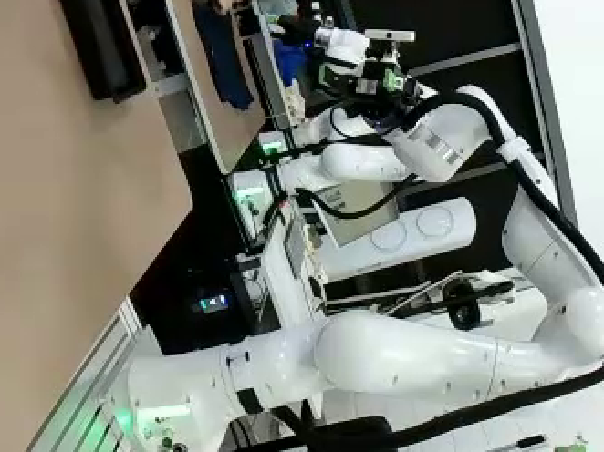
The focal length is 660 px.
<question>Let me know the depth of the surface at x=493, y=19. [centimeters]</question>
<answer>464.1 cm</answer>
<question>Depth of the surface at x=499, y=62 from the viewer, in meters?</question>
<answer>4.733 m</answer>
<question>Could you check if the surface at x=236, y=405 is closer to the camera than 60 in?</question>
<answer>yes</answer>
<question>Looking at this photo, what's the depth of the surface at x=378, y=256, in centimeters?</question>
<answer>433.9 cm</answer>
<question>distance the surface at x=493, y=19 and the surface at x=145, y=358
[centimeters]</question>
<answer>440.8 cm</answer>
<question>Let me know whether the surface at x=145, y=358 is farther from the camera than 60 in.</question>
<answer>no</answer>
